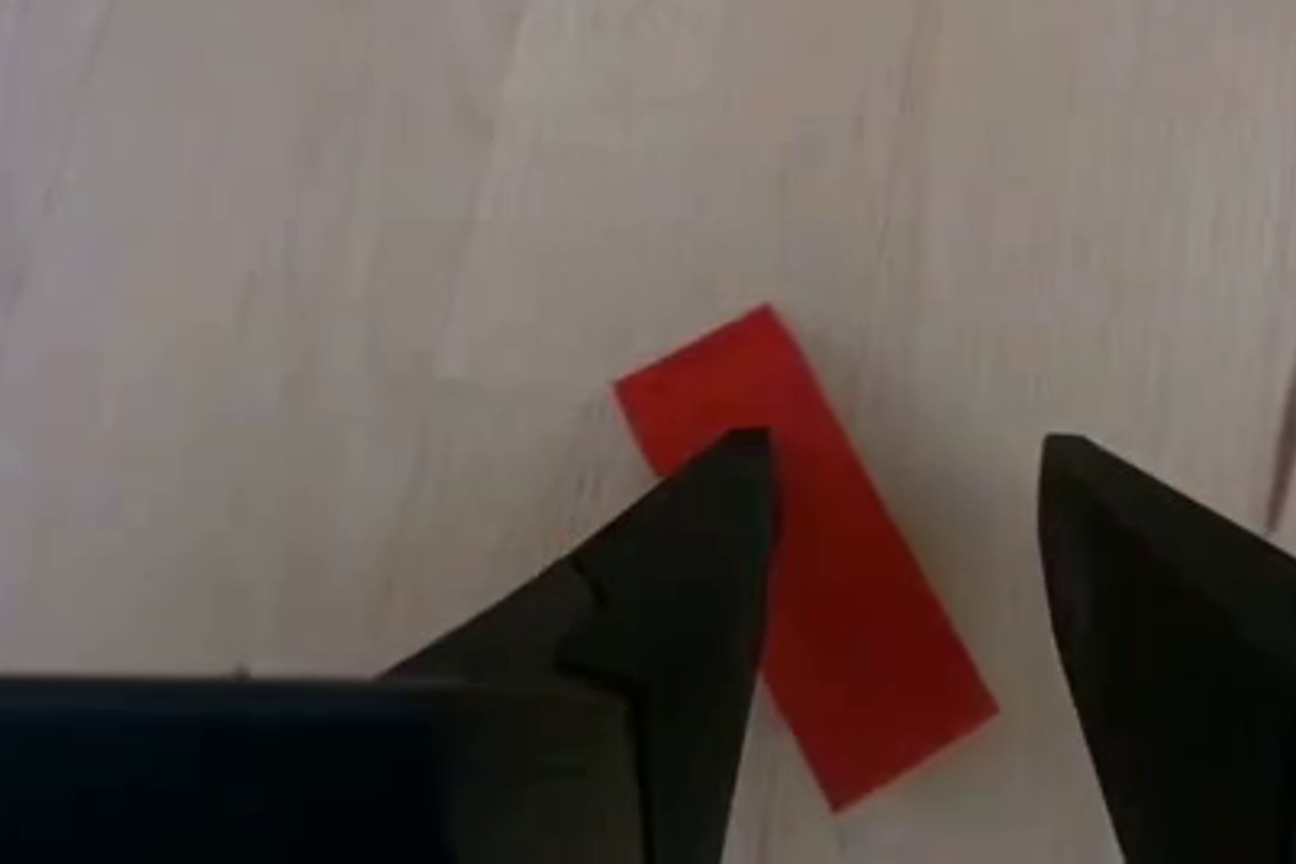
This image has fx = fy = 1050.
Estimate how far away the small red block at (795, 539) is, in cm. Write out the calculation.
Actual size ≈ 4.9 cm
Edge pixels: (690, 346), (918, 765)
Apparent size = sqrt((918 - 690)^2 + (765 - 346)^2) = 477 px
Depth = focal length * actual size / apparent size = 1050 * 4.9 / 477 = 10.8 cm
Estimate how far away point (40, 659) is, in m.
0.103
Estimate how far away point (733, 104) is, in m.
0.115
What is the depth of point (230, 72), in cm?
11.2
